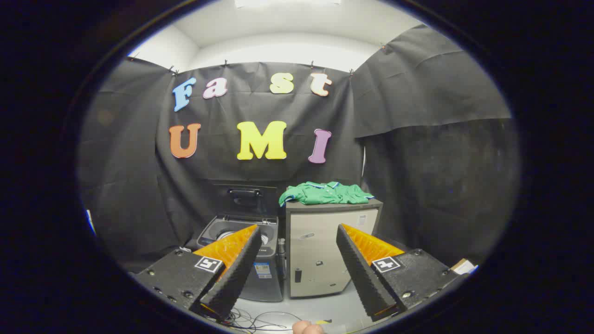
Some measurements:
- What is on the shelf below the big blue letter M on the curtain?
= The letter M on the curtain is yellow, not blue, and there is no shelf below it.
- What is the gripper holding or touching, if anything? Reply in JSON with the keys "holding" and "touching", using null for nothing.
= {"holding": null, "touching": null}
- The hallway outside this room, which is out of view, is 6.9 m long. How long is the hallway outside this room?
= 6.9 m
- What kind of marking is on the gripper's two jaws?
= Black-and-white square markers
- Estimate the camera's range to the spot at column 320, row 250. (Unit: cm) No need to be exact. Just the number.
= 52
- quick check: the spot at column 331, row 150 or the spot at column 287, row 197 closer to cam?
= spot at column 287, row 197
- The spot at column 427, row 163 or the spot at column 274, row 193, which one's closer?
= spot at column 427, row 163
